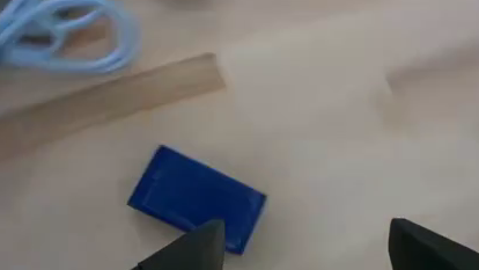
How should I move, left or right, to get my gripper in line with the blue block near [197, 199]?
left
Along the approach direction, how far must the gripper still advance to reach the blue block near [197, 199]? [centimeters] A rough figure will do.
7
